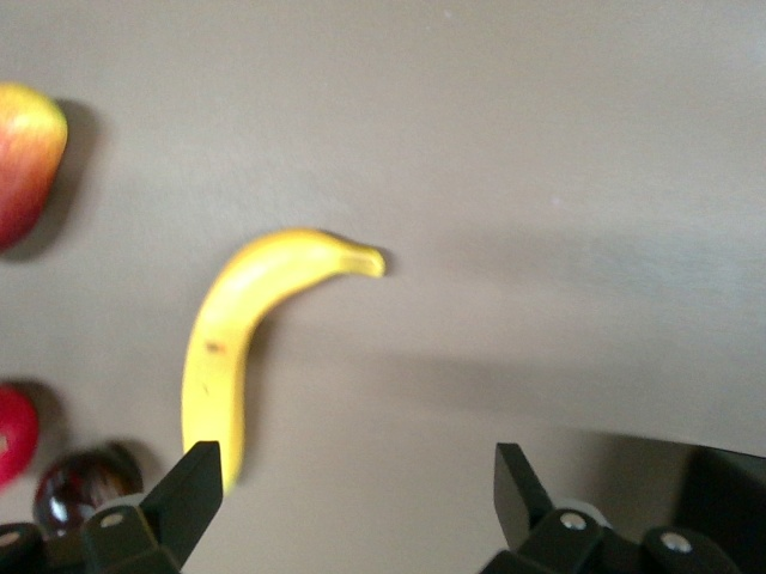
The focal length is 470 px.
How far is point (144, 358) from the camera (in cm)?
31.7
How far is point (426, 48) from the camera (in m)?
0.277
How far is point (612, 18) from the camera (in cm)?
26.7
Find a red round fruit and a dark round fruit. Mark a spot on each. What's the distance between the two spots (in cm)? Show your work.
Red round fruit: pixel (10, 431), depth ≈ 28.7 cm
Dark round fruit: pixel (84, 486), depth ≈ 27.9 cm
Gap across the image ≈ 6.0 cm
Depth gap = 28.7 - 27.9 = 0.8 cm
Total distance = √(gap across the image² + depth gap²) = √(6.0² + 0.8²) = 6.1 cm
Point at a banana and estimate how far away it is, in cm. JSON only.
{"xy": [228, 346], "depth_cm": 27.1}
